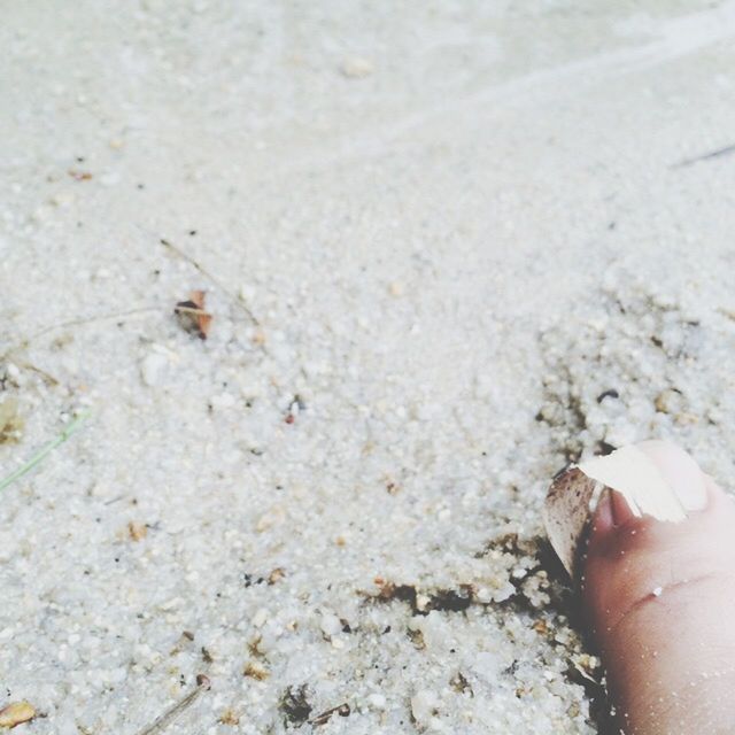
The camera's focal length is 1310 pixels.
1. Straight-line distance, the broken shell piece located at x=588, y=490 to the brown twig located at x=177, y=708?
64 mm
2. I'd like the distance from the camera to the brown twig located at x=177, y=708.
171 mm
